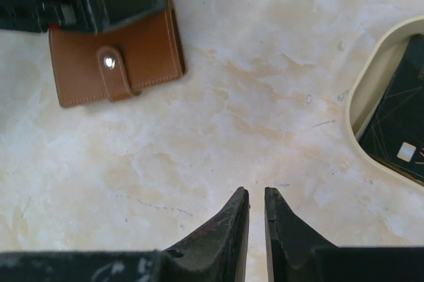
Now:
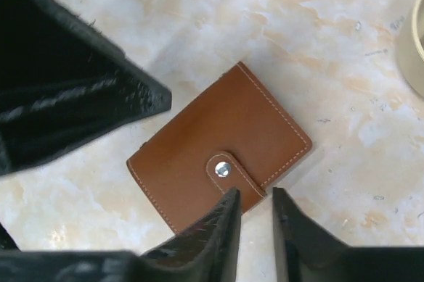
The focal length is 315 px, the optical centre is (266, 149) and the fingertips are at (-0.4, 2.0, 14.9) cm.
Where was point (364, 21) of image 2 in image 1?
[314, 94]
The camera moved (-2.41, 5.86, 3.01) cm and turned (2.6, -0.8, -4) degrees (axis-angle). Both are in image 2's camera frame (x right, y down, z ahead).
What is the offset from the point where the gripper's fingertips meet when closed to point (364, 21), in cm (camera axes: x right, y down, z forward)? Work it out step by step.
Match in image 1: (314, 94)
Lens distortion: small
With the camera's turn undone = (314, 94) rotated by (-2.6, 0.8, 4) degrees = (321, 112)
Shift in y = 112 - 21 = 91 px
Pixels from centre = 112 - 149 = -37 px
Depth = (focal length × move down - pixels from centre × move ahead) / shift = (315 × 5.86 - (-37) × 3.01) / 91 = (1845.9 - (-111.37)) / 91 = 1957.27 / 91 = 21.5 cm
Right of the camera ≈ 6.8 cm
Down from the camera ≈ -8.9 cm
Offset = (right, down, depth) - fingertips = (6.8, -8.9, 21.5) - (-0.4, 2.0, 14.9) = (7.2, -10.9, 6.6) cm
Is that point where the fingertips would close? no
